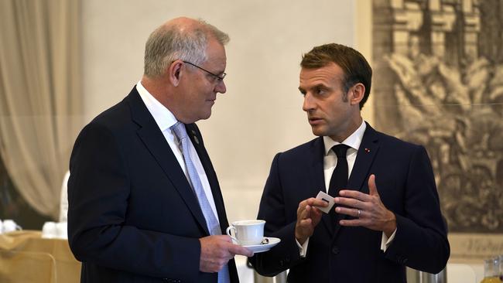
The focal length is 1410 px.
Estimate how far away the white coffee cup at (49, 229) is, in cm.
797.7
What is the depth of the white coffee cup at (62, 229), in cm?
792.6
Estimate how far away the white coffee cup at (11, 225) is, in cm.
982.0
